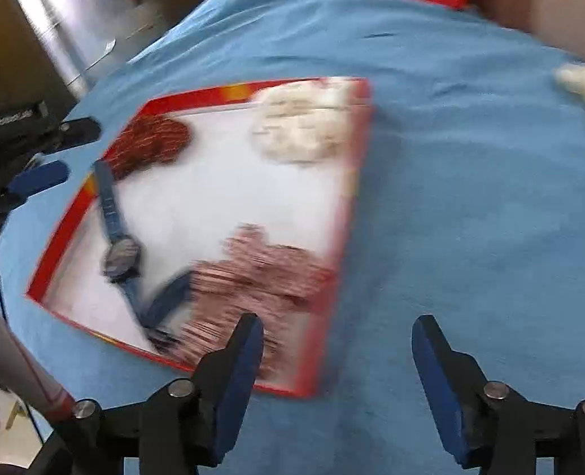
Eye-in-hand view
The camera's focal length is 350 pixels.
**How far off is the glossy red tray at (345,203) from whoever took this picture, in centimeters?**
Around 22.1 centimeters.

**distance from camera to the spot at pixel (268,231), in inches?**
9.6 inches.

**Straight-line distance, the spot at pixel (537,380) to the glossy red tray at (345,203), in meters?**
About 0.163 meters, straight-line.

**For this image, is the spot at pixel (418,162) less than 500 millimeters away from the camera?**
yes

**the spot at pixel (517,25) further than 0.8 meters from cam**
no

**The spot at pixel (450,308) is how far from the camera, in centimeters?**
18.8 centimeters from the camera.

